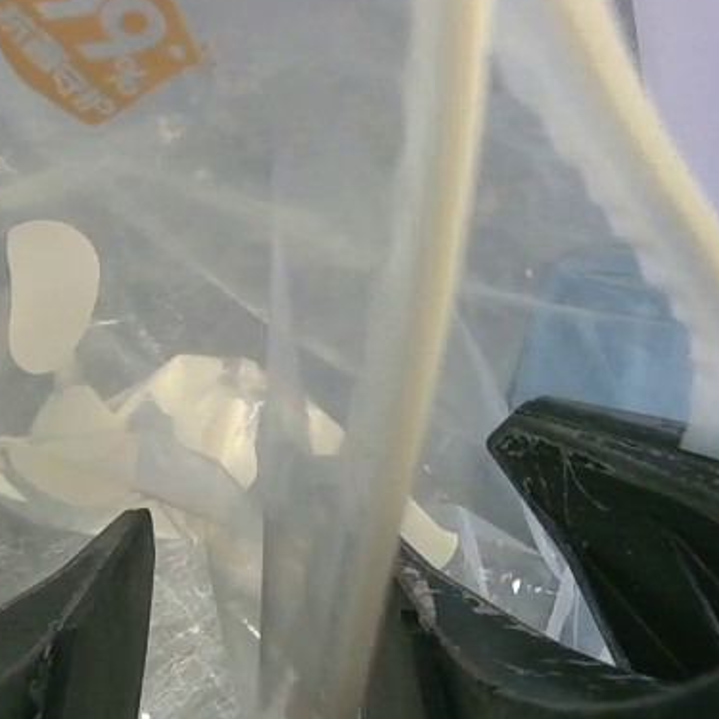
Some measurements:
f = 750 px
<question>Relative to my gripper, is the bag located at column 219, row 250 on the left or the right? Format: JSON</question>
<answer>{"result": "left"}</answer>
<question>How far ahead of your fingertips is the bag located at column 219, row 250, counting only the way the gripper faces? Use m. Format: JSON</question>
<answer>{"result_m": 0.195}</answer>
